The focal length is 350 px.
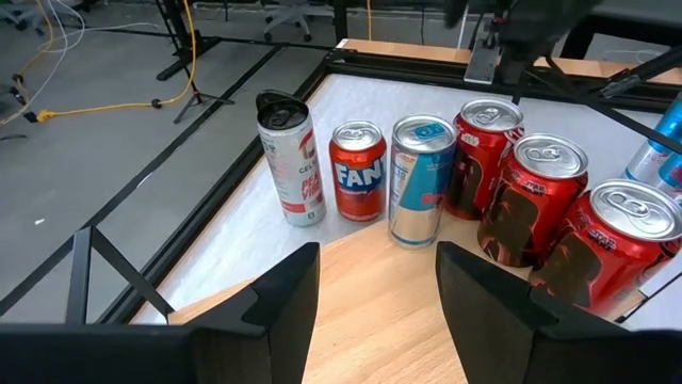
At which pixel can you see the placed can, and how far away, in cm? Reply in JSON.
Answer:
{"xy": [421, 180], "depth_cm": 30.0}

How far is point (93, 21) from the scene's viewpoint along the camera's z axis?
3630mm

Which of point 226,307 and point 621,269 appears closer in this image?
point 226,307

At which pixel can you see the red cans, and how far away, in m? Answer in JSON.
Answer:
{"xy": [535, 197], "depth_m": 0.263}

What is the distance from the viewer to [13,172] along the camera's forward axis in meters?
2.030

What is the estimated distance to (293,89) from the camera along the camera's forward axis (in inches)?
96.04

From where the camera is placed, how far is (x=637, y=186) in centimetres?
23.8

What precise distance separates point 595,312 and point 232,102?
95.99 inches

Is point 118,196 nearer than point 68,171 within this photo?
Yes

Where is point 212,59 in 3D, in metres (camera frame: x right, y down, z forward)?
(-1.097, -1.142, 2.862)

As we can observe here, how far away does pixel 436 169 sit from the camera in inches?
11.52

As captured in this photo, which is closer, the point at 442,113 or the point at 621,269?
the point at 621,269

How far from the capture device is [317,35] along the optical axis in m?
3.023

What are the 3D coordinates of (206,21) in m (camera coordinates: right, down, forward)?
(-1.381, -1.745, 3.430)

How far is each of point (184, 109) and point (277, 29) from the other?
4.573ft

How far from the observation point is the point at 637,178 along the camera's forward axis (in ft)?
1.457

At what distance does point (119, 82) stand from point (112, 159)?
1018 millimetres

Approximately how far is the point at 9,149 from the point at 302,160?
2.790m

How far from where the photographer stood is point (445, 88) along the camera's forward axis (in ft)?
2.196
